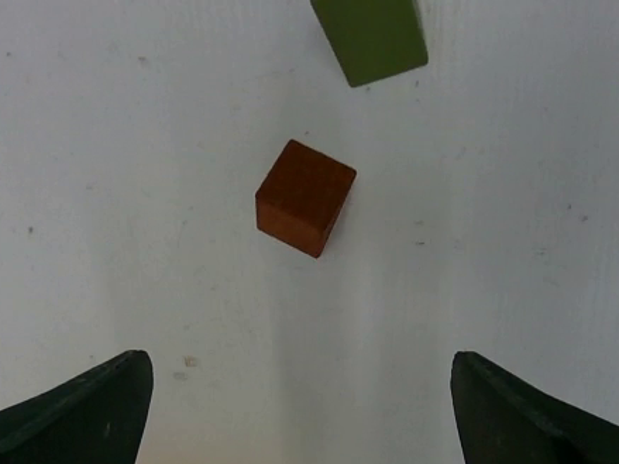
I need to know which is nearer the camera, the olive-green block @ (368, 17) or the dark red block @ (299, 199).
=> The olive-green block
How much jaw opening does the dark red block @ (299, 199) require?
=> 0.030 meters
How much is the distance from the dark red block @ (299, 199) to the olive-green block @ (368, 17)?
=> 0.065 meters
